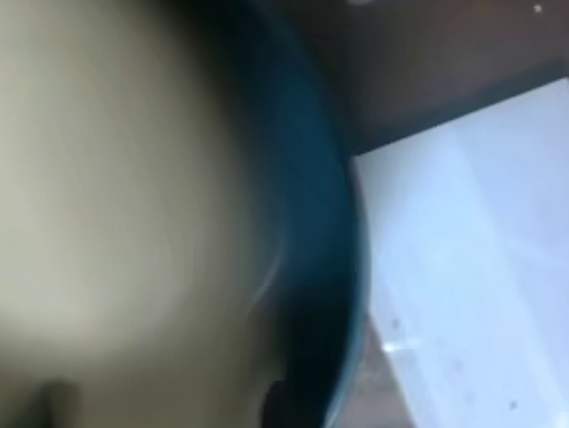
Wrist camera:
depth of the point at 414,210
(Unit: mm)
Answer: 201
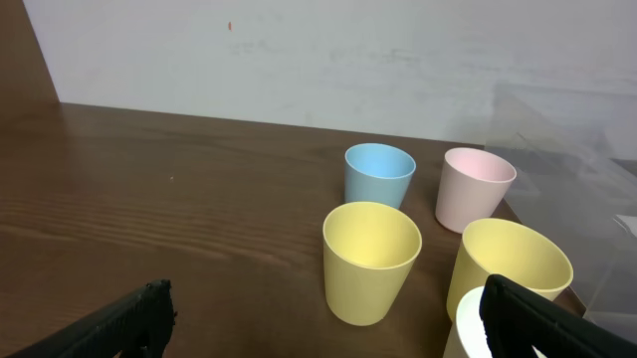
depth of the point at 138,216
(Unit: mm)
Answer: 363
